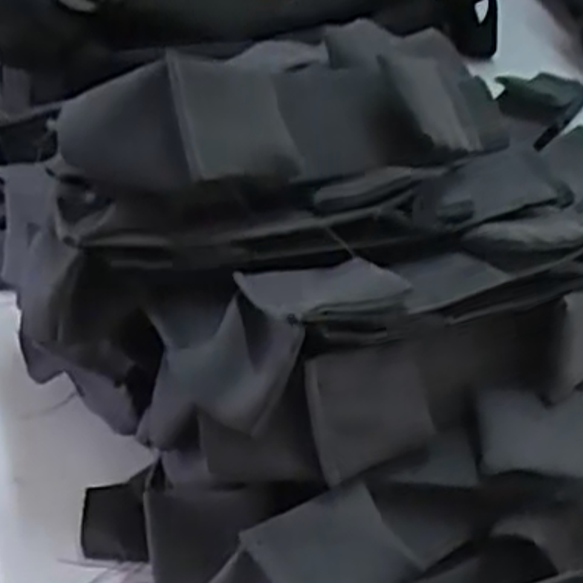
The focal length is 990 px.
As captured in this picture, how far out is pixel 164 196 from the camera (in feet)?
1.202

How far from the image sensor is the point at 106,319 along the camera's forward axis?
37.4cm

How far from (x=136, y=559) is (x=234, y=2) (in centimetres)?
42.6

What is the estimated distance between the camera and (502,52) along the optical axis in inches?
29.89

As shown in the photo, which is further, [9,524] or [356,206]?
[9,524]

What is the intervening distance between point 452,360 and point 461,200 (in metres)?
0.071

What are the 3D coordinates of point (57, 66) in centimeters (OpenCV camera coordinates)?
(-13.6, -13.1, 61.7)

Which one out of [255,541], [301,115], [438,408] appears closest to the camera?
[255,541]

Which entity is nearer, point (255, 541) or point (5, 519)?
point (255, 541)

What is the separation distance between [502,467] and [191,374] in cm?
11.9

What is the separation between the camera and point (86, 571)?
0.416m

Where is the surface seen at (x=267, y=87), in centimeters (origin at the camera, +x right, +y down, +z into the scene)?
(-0.8, -7.8, 39.3)

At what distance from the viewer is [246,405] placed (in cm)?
34.4

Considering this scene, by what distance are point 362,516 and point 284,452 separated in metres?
0.036

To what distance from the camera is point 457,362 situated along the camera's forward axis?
14.87 inches

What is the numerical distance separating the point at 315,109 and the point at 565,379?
0.524 feet

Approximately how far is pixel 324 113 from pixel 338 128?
0.62 inches

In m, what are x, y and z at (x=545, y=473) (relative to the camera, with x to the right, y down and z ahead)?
(0.096, 0.069, 0.362)

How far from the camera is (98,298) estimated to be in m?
0.369

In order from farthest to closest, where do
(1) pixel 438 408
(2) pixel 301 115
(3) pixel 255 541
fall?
(2) pixel 301 115
(1) pixel 438 408
(3) pixel 255 541

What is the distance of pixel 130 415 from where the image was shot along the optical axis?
1.440 feet

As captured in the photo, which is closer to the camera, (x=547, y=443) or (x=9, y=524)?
(x=547, y=443)

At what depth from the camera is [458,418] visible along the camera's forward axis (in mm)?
386
